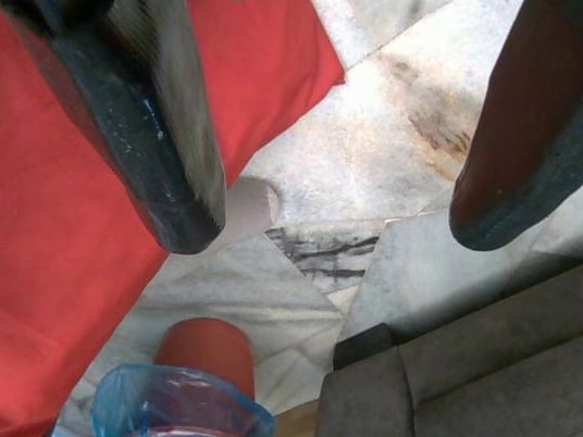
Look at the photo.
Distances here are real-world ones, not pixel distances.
The point at (x=571, y=419) lies at a distance from the point at (x=257, y=374) of about 64 cm.
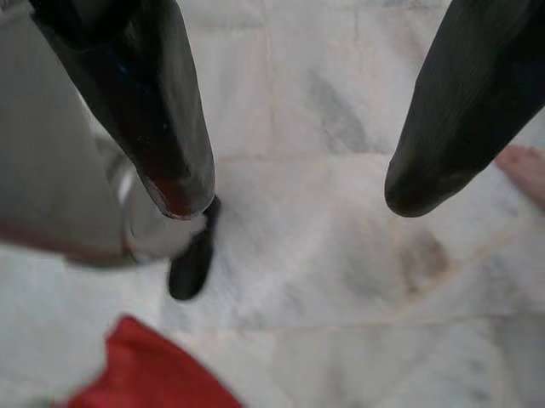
The point at (x=140, y=380) lies at a distance from the point at (x=193, y=331) of about 13 cm.
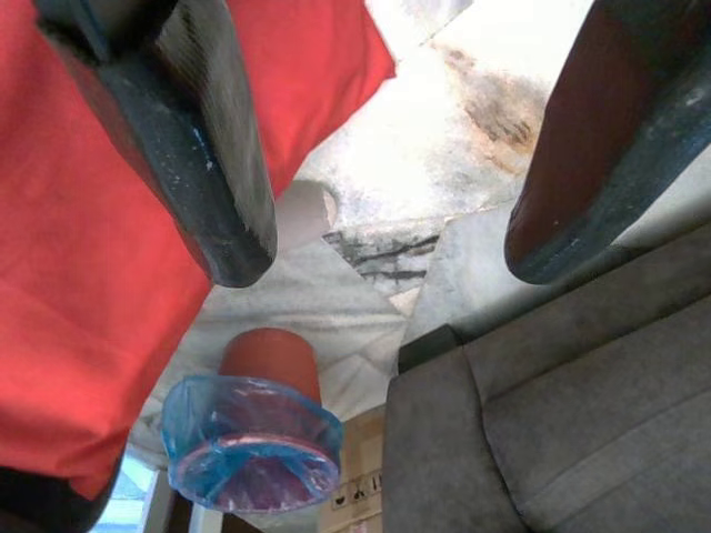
The point at (x=283, y=177) lies at a distance from the point at (x=442, y=388) of about 49 cm.
